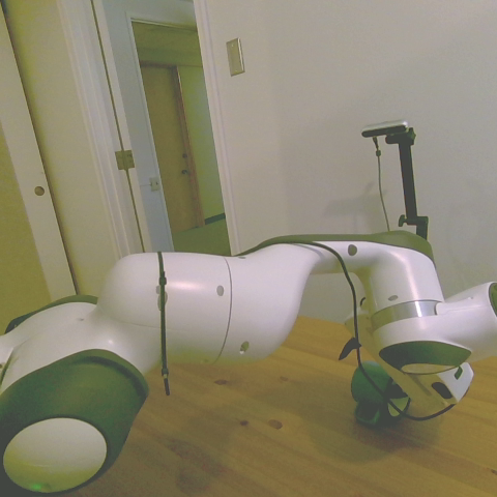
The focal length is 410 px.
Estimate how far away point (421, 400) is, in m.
0.641
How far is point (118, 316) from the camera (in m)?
0.344
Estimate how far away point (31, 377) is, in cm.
30.9
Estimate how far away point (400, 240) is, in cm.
51.5
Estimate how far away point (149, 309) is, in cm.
34.6
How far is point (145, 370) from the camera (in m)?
0.367
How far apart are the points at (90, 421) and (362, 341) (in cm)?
47.6
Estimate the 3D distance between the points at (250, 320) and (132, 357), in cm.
10.7
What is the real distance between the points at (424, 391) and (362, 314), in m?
0.150
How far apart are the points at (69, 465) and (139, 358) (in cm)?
9.2
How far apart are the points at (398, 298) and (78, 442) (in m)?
0.362
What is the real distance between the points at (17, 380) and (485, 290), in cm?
48.4
